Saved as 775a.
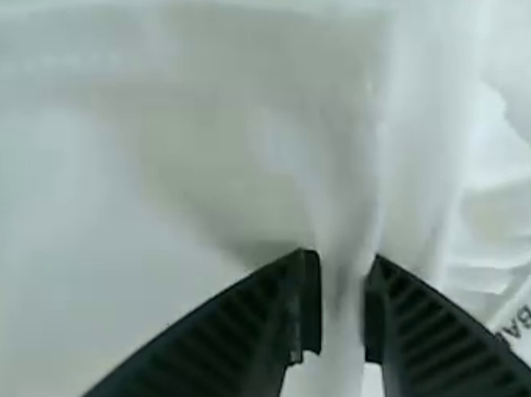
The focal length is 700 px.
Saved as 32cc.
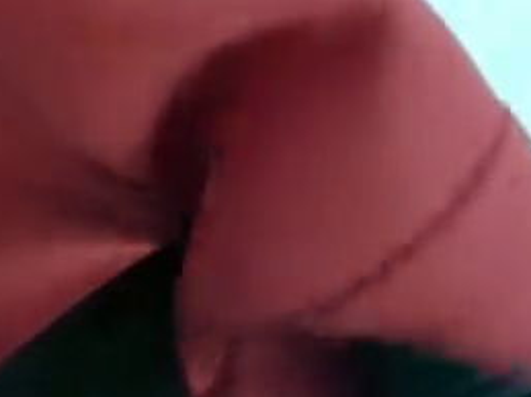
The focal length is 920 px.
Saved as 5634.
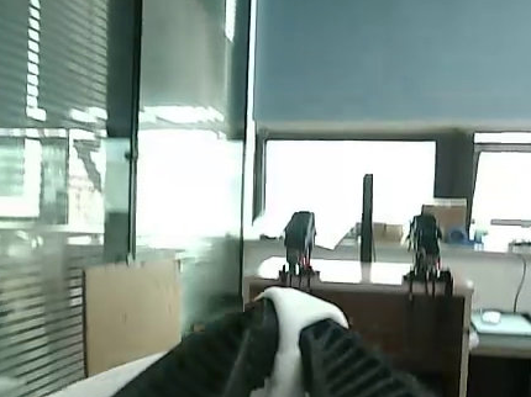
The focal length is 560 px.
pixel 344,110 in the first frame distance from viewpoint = 130 millimeters
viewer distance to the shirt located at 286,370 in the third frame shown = 131 millimeters
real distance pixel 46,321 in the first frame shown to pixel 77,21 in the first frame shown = 63 millimeters
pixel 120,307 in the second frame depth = 111 millimeters
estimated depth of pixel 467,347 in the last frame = 1310 millimeters
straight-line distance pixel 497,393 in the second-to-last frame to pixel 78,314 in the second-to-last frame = 48 millimeters
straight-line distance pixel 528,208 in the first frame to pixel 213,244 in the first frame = 62 millimeters
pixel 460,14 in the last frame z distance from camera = 2107 millimeters
